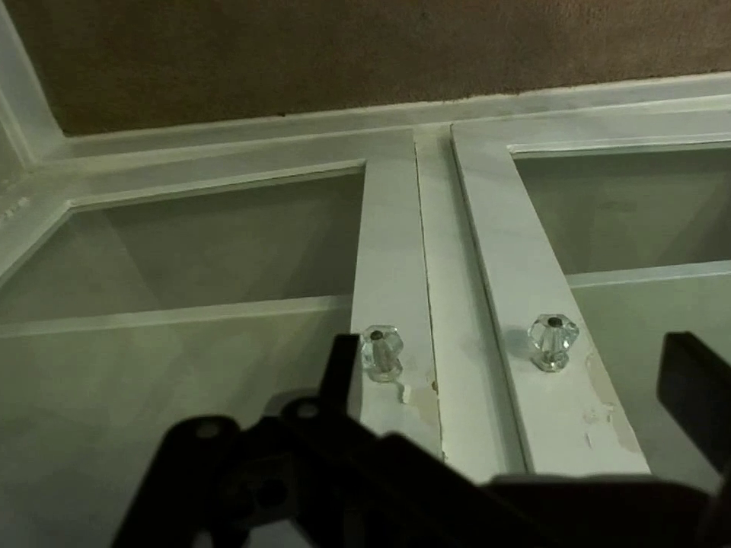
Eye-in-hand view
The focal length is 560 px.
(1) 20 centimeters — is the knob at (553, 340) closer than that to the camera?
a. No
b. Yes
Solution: a
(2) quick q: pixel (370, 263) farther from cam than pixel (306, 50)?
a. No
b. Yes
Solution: a
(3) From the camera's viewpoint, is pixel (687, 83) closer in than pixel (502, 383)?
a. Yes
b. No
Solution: b
